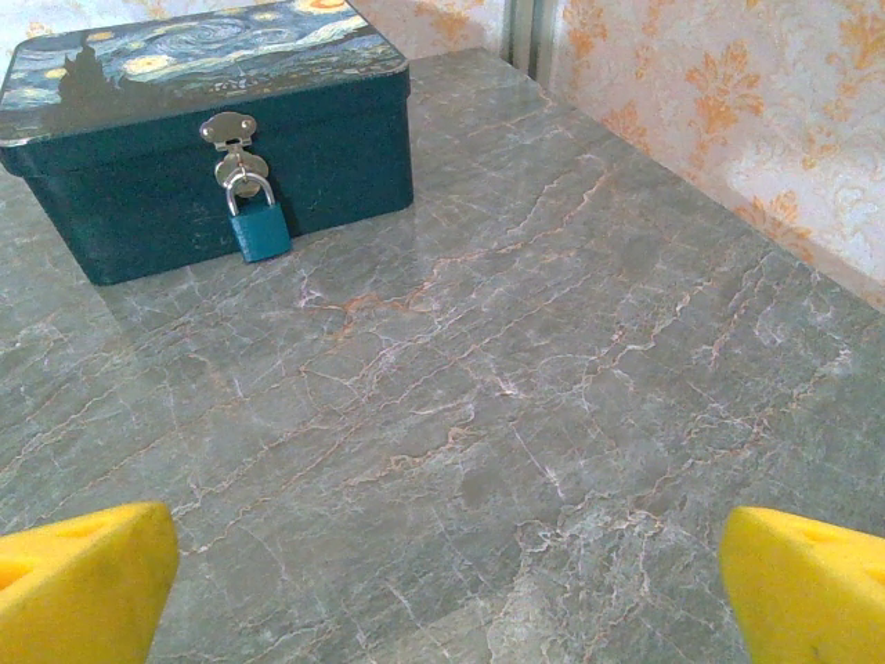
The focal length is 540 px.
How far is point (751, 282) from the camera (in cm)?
25.1
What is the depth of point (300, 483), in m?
0.185
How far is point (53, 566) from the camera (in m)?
0.068
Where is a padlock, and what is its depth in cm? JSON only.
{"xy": [259, 228], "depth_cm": 25.7}
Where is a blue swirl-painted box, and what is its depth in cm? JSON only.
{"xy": [105, 107], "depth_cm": 22.2}
